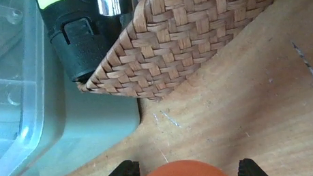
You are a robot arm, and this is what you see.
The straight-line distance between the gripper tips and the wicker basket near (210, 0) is 108mm.
